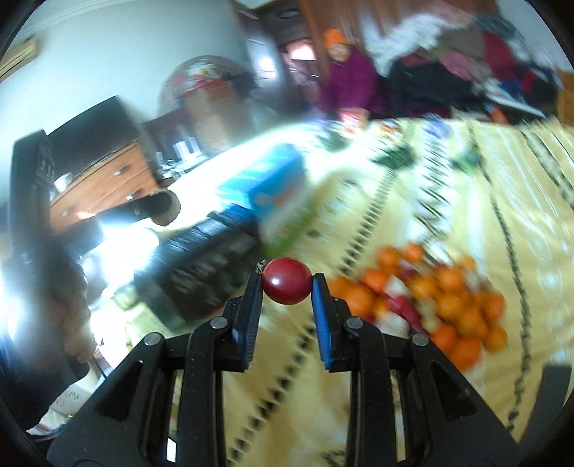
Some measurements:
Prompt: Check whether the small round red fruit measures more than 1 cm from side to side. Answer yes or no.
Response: Yes

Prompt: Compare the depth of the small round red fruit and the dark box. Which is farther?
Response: The dark box

